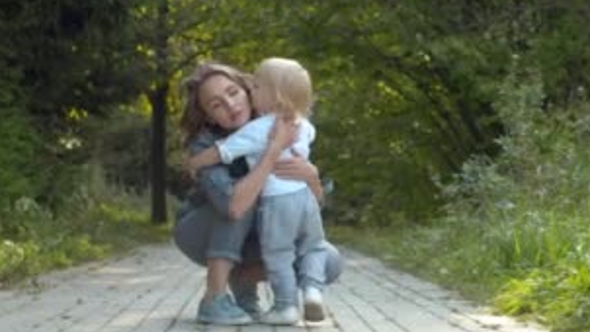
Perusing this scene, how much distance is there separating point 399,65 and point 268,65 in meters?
17.2

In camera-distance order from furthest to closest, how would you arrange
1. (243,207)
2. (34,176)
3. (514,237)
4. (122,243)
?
(122,243), (34,176), (514,237), (243,207)

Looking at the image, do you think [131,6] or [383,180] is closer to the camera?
[131,6]

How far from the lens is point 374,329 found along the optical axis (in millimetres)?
8535

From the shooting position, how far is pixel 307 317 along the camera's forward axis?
8529 mm

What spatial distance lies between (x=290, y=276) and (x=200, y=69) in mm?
1275

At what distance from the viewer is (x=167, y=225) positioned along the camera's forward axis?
3541cm

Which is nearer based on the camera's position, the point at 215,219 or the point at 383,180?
the point at 215,219

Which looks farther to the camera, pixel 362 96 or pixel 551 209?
pixel 362 96

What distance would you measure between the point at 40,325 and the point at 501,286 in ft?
11.5

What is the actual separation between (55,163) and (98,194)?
1132 centimetres

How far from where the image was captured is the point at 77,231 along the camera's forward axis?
22359 millimetres

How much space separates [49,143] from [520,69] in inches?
283

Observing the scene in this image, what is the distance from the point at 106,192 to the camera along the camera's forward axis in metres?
39.8

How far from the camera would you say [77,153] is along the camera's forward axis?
1006 inches

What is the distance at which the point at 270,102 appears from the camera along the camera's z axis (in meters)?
8.40

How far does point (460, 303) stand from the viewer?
1046cm

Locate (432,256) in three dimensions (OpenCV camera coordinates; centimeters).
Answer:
(137, 90, 1516)

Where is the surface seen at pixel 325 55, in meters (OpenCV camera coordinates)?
(0.50, -1.84, 25.52)

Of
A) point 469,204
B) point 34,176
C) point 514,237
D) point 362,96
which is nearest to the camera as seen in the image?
point 514,237

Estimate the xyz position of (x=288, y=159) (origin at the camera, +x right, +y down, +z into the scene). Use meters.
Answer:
(-0.04, -0.04, 8.39)

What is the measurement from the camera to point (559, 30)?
2232 centimetres

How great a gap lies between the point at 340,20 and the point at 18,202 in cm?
748
